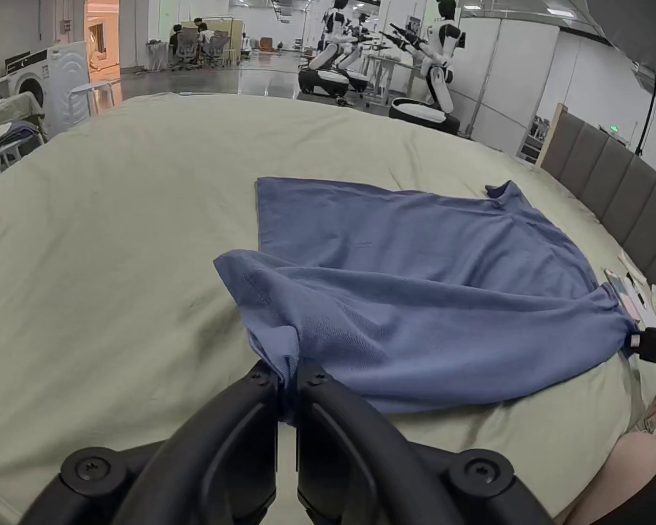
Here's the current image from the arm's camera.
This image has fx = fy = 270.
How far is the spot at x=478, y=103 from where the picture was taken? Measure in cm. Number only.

287.0

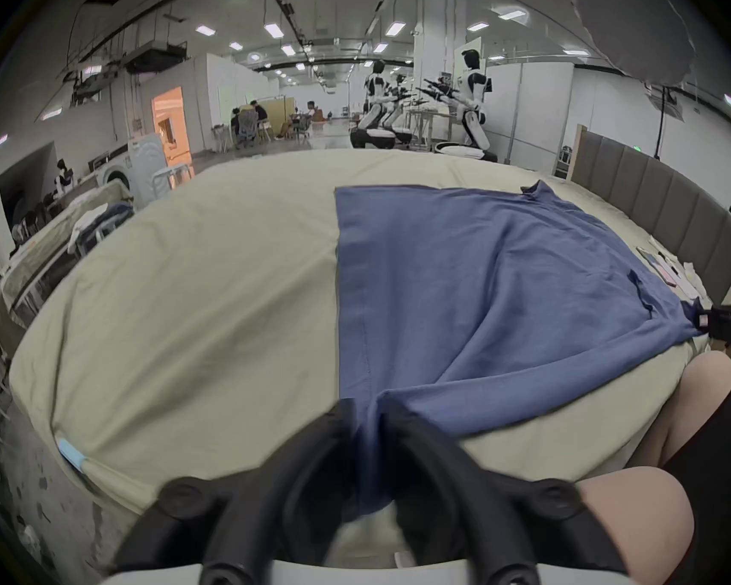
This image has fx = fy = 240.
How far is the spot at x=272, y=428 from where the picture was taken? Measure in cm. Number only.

12.3

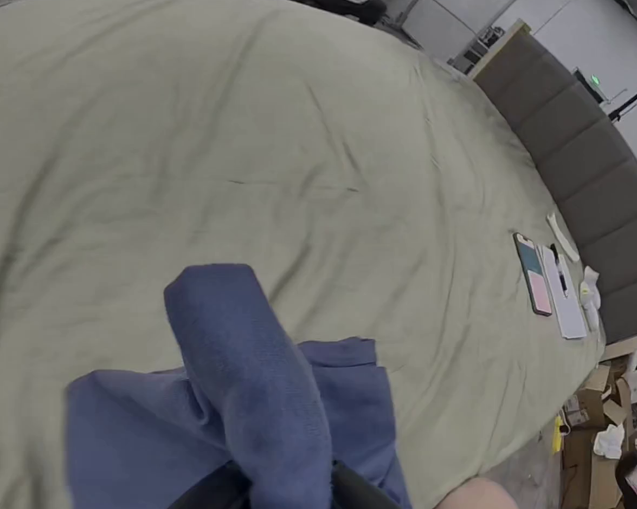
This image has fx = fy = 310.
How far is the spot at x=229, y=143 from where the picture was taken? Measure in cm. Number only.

31.6

